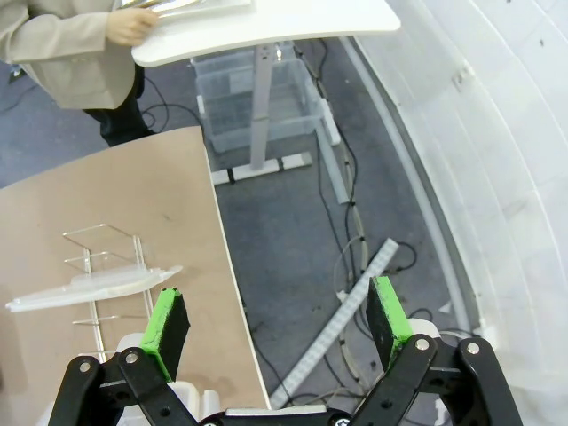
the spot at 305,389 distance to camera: 119.5 cm
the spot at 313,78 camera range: 161.5 cm
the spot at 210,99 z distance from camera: 144.6 cm
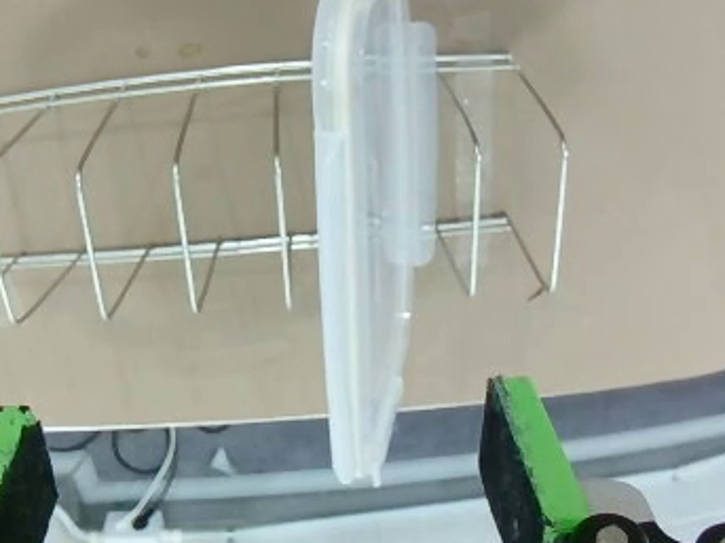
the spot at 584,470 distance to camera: 166.7 cm
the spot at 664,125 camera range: 37.8 cm
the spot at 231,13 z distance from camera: 34.0 cm
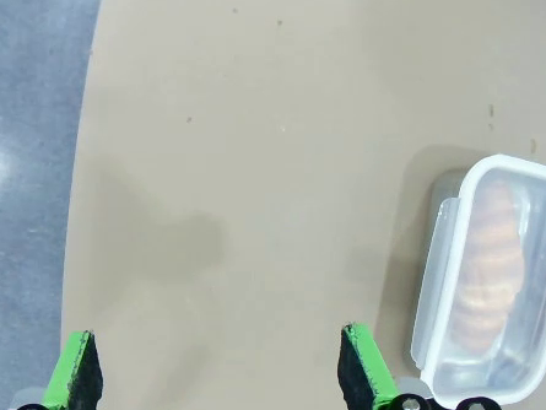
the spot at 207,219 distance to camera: 30.8 cm
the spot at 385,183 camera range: 33.0 cm
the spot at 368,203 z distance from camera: 32.9 cm
